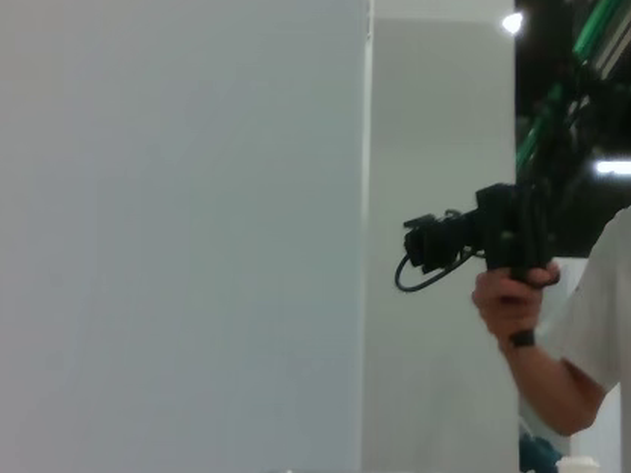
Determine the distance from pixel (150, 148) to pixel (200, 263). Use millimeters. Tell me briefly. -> A straight line from pixel (150, 148) to pixel (200, 263) would be 120 mm long.
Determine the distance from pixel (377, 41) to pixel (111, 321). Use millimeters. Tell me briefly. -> A straight line from pixel (377, 41) to pixel (111, 321) would be 1499 mm long.
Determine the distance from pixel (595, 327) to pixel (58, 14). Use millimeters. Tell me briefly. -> A straight line from pixel (595, 327) to pixel (58, 14) would be 757 mm long.
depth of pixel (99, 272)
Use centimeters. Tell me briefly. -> The range from the camera to pixel (99, 272) is 84 cm.
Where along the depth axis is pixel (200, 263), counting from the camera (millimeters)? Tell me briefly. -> The distance from the camera to pixel (200, 263) is 842 mm.
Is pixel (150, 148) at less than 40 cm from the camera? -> no
